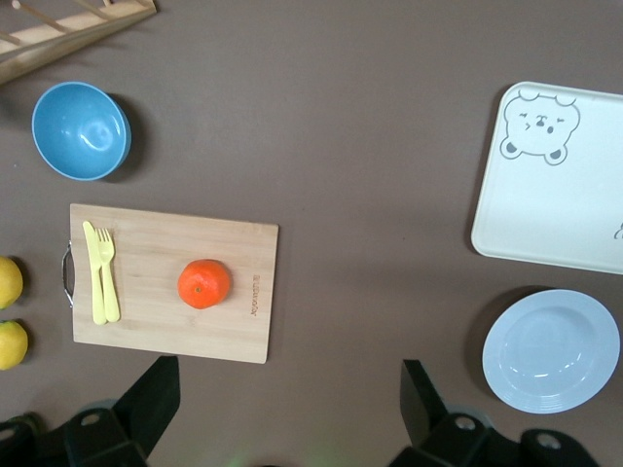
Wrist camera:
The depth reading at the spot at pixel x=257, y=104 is 56.6 cm.
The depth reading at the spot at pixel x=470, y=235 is 60.0 cm.
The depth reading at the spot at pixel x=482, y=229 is 59.4 cm.
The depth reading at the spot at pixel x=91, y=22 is 51.4 cm.
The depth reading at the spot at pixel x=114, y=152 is 56.7 cm.
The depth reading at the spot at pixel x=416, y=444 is 12.0 cm.
